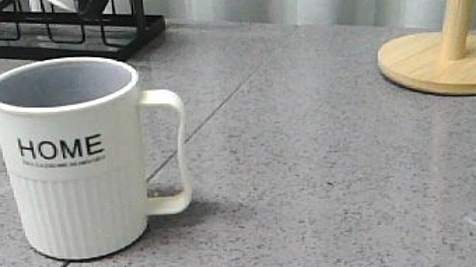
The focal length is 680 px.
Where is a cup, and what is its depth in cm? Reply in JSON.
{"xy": [65, 113], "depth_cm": 33.8}
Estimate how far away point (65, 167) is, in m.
0.35
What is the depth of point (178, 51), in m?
0.72
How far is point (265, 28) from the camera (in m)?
0.77
